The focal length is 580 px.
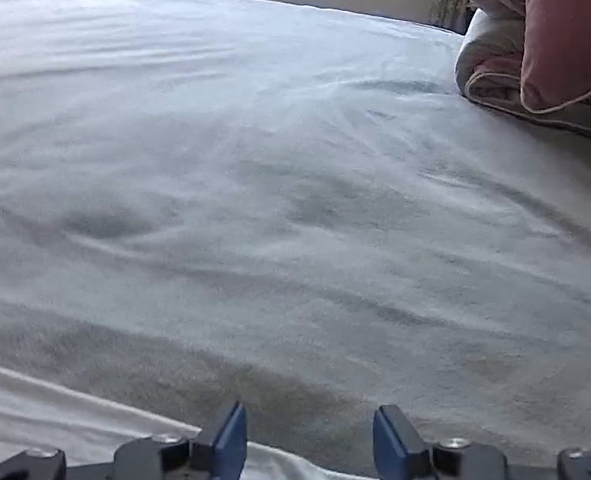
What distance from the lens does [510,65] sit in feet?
1.99

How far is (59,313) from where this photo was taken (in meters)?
0.21

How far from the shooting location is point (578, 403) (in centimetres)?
20.1

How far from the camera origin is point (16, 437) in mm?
160

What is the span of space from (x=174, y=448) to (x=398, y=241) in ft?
0.69

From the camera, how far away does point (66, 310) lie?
8.53 inches

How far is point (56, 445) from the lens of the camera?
0.16m

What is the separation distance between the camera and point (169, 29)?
760mm

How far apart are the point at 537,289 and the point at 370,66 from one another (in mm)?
487

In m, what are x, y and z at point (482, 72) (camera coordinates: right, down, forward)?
(0.213, -0.194, 0.618)

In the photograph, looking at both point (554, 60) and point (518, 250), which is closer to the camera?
point (518, 250)

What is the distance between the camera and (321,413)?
0.614 ft

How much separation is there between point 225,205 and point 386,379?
0.14 metres

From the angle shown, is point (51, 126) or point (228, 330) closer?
point (228, 330)

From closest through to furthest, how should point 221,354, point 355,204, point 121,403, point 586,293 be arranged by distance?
point 121,403
point 221,354
point 586,293
point 355,204

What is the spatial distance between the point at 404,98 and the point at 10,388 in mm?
481

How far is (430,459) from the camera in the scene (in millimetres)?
106

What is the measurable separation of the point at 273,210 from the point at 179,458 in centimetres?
21.5

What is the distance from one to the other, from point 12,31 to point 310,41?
41.9 cm

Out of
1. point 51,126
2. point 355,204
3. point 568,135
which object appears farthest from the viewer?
point 568,135

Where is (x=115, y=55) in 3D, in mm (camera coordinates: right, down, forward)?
(-199, -206, 597)

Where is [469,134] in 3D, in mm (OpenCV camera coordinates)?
(155, -96, 497)

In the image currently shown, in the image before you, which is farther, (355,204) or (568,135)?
(568,135)
